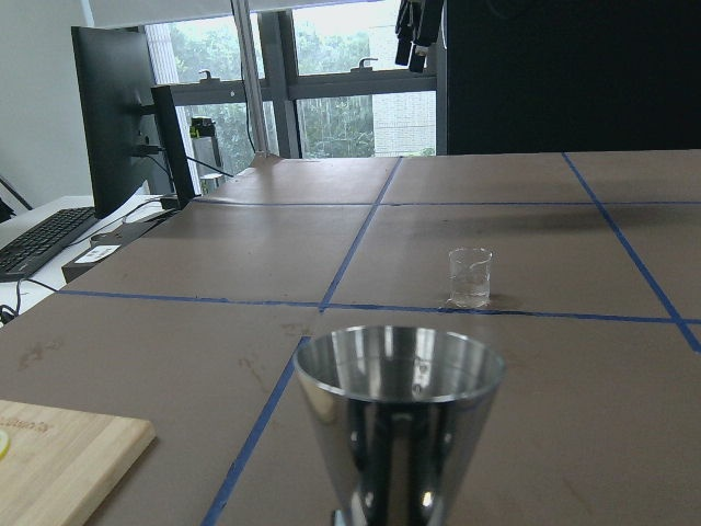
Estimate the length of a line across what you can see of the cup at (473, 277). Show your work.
True span ≈ 4.5 cm
Opposite edges: (450, 277), (489, 277)
Apparent span = 489 - 450 = 39 px
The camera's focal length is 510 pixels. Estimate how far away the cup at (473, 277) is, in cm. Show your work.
Distance from the camera = focal length · true span / apparent span = 510 · 4.5 / 39 = 58.8 cm
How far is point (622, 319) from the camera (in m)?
0.562
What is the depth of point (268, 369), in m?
0.524
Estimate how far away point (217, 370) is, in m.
0.528
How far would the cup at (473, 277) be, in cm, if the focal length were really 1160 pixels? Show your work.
Distance from the camera = focal length · true span / apparent span = 1160 · 4.5 / 39 = 133.8 cm
